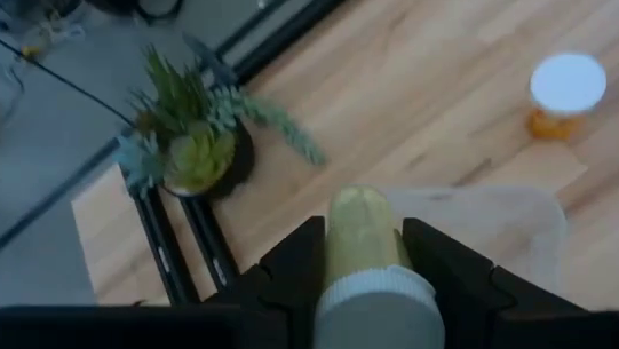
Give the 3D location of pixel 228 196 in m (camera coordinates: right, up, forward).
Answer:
(-0.089, -0.024, 0.416)

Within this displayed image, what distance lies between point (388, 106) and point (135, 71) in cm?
180.6

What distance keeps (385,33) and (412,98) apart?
0.08 meters

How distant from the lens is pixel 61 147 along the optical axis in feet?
6.29

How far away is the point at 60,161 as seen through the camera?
74.46 inches

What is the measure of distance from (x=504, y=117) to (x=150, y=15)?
1.95 metres

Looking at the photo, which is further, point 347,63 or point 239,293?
point 347,63

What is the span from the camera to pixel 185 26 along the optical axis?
68.87 inches

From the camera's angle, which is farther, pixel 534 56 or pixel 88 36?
pixel 88 36

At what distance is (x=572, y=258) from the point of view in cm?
27.4

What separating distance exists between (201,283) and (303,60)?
0.27 m

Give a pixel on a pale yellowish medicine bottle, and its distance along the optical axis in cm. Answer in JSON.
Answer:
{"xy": [364, 238], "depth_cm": 9.2}

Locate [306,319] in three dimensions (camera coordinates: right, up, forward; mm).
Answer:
(-1, -27, 70)

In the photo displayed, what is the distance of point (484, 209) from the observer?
12.11 inches

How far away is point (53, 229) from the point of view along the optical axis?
1.72 meters

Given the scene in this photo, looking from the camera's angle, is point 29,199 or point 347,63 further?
point 29,199

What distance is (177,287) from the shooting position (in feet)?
1.27

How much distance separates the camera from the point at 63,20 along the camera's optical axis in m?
2.21
